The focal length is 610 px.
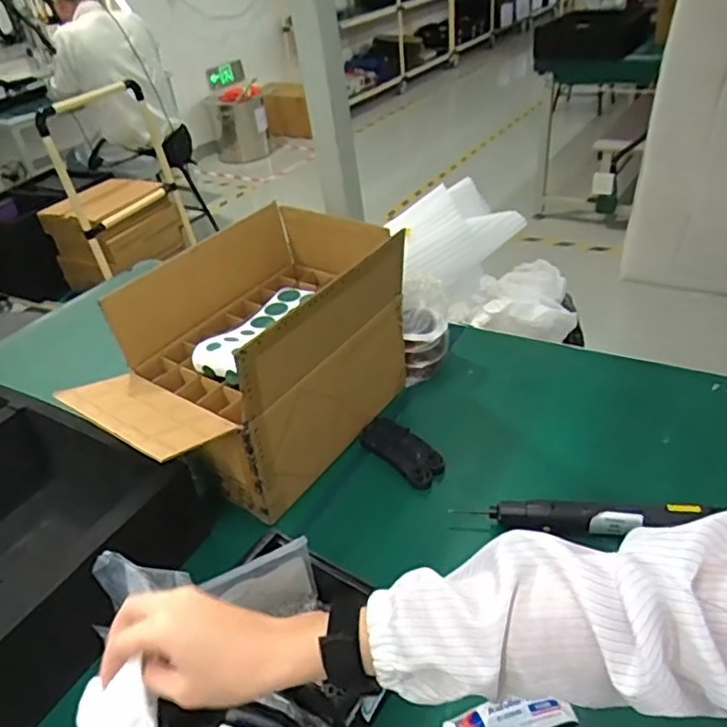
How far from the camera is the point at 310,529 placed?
0.71 metres

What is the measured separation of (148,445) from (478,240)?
31.13 inches

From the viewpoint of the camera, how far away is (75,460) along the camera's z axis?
2.703 feet

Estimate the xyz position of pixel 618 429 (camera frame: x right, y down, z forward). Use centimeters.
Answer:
(33.2, 8.5, 79.5)

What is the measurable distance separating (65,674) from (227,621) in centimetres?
28.4

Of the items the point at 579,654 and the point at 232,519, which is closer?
the point at 579,654

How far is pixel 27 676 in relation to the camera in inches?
22.02

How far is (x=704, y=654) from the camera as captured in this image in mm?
309

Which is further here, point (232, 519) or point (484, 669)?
point (232, 519)

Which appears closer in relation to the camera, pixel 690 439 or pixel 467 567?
pixel 467 567

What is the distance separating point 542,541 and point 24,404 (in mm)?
676

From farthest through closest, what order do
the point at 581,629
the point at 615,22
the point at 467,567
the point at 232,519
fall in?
1. the point at 615,22
2. the point at 232,519
3. the point at 467,567
4. the point at 581,629

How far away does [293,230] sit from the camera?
868 mm

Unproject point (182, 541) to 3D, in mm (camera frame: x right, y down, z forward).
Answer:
(-197, 193, 663)

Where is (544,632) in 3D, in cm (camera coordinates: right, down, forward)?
(10.9, 16.1, 36.5)

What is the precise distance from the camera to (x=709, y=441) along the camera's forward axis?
0.75 metres

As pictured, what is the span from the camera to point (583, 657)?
0.36 metres

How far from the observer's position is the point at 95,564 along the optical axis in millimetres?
570

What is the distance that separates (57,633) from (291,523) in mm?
259

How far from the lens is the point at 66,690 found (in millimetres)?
577

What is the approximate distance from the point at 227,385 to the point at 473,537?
0.33m

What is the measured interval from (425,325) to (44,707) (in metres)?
0.66

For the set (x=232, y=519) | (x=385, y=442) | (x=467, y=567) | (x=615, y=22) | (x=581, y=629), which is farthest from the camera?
(x=615, y=22)
